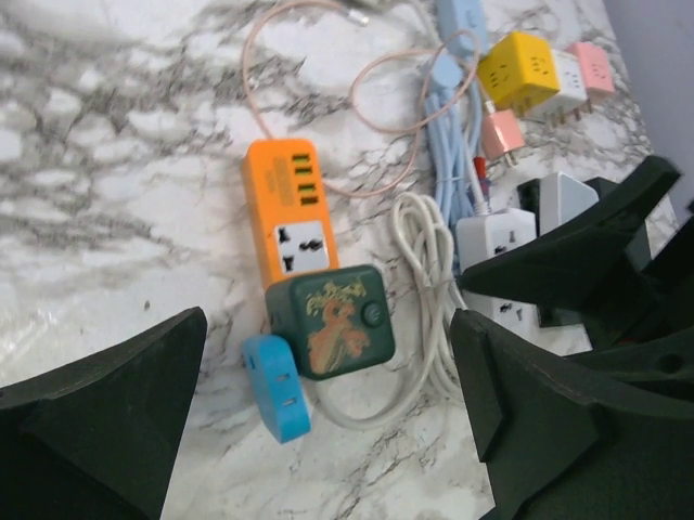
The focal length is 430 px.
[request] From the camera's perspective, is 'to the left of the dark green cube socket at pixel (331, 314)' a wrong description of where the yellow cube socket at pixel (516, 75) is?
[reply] Yes.
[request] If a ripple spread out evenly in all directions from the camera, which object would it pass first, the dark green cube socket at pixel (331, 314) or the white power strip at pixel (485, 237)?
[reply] The dark green cube socket.
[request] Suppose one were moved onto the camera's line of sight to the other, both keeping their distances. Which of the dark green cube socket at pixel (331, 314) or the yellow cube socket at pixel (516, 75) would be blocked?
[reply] The yellow cube socket.
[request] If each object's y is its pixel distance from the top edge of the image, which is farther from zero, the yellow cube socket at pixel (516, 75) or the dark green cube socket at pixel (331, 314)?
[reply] The dark green cube socket.
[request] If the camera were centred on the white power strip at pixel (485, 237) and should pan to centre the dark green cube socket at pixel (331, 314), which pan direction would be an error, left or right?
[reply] Right.
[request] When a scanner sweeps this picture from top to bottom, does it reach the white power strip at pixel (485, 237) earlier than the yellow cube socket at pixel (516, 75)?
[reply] No.
